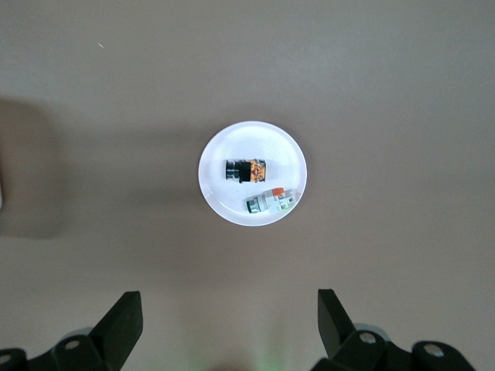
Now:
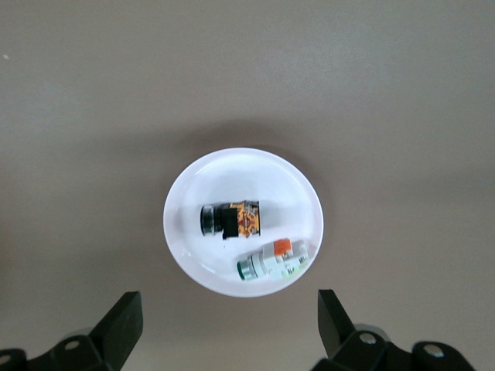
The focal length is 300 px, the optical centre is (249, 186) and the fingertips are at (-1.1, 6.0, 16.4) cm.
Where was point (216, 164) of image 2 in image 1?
[238, 132]
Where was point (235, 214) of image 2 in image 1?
[249, 166]
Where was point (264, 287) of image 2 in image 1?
[264, 220]
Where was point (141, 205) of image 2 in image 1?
[182, 158]
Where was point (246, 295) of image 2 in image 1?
[251, 225]
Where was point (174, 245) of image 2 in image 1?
[204, 186]
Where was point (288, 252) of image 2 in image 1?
[282, 194]
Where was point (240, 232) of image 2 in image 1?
[251, 178]
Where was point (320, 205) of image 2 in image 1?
[306, 165]
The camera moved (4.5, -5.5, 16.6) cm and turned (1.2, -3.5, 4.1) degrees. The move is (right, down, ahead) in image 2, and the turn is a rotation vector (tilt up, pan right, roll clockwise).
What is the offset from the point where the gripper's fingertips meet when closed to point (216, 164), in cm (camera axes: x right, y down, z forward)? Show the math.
Match in image 1: (238, 132)
Lens distortion: small
With the camera's turn undone = (238, 132) rotated by (-1.2, 3.5, -4.1) degrees = (253, 139)
Shift in x = 253 − 216 = 37 px
Pixels from centre = 253 − 249 = 4 px
Depth = (focal length × move right − pixels from centre × move ahead) / shift = (300 × 4.5 − 4 × 16.6) / 37 = (1350 − 66.4) / 37 = 1283.6 / 37 = 34.7 cm
Right of the camera = (x − centre x) × depth / focal length = (216 − 249) × 34.7 / 300 = -3.8 cm
Down from the camera = (y − centre y) × depth / focal length = (164 − 186) × 34.7 / 300 = -2.5 cm
From the fingertips = (right, down, depth) − fingertips = (-3.8, -2.5, 34.7) − (-1.1, 6.0, 16.4) = (-2.7, -8.5, 18.3) cm
Between the fingers? no
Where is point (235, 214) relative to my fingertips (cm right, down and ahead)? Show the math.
Match in image 1: (249, 166)
Lens distortion: small
With the camera's turn undone = (249, 166) rotated by (-1.2, 3.5, -4.1) degrees = (266, 172)
Shift in y = 172 − 214 = -42 px
Pixels from centre = 172 − 186 = -14 px
Depth = (focal length × move down − pixels from centre × move ahead) / shift = (300 × (-5.5) − (-14) × 16.6) / (-42) = (-1650 − (-232.4)) / (-42) = -1417.6 / (-42) = 33.8 cm
Right of the camera = (x − centre x) × depth / focal length = (235 − 249) × 33.8 / 300 = -1.6 cm
Down from the camera = (y − centre y) × depth / focal length = (214 − 186) × 33.8 / 300 = 3.2 cm
From the fingertips = (right, down, depth) − fingertips = (-1.6, 3.2, 33.8) − (-1.1, 6.0, 16.4) = (-0.5, -2.8, 17.4) cm
Between the fingers? no
